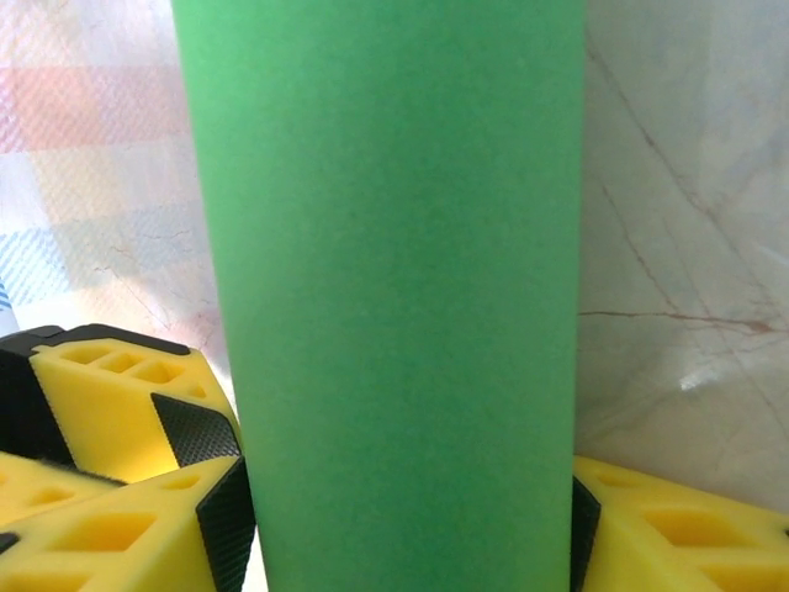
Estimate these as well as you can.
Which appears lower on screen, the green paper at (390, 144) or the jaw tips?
The jaw tips
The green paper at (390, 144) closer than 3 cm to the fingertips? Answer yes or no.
No
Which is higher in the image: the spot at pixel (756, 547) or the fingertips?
The fingertips
